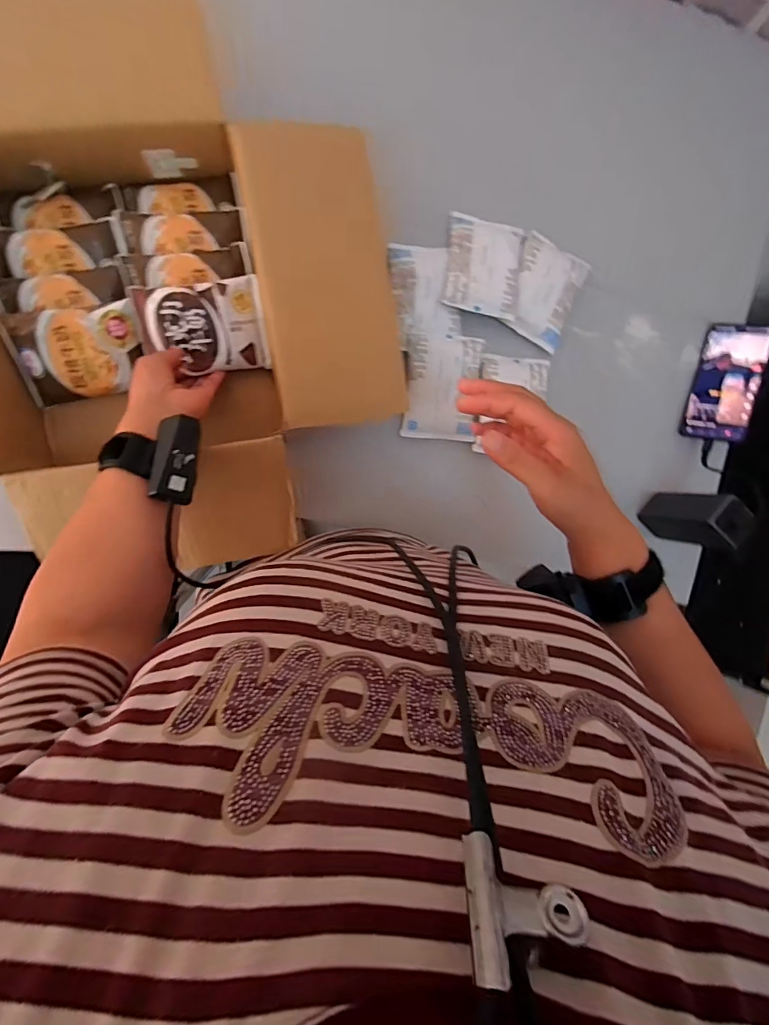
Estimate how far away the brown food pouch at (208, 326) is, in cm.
52.8
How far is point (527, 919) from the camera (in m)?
0.14
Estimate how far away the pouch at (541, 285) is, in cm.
62.9
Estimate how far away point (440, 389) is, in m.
0.59
